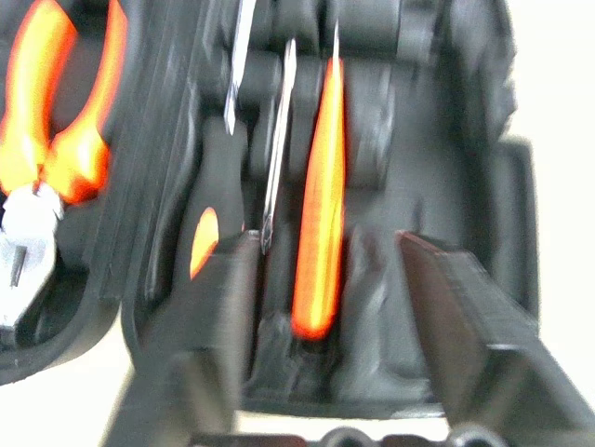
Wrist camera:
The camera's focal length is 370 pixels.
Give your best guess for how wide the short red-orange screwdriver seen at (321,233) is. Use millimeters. Roughly 15 millimeters.
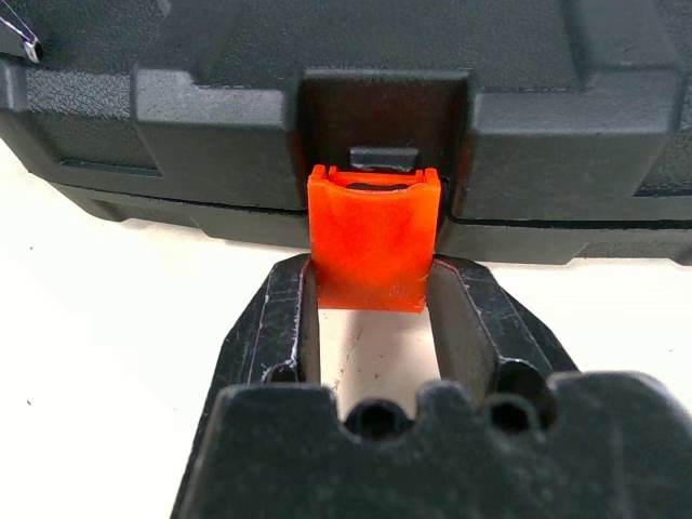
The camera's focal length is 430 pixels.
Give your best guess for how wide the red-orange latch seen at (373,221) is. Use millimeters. Roughly 28 millimeters.
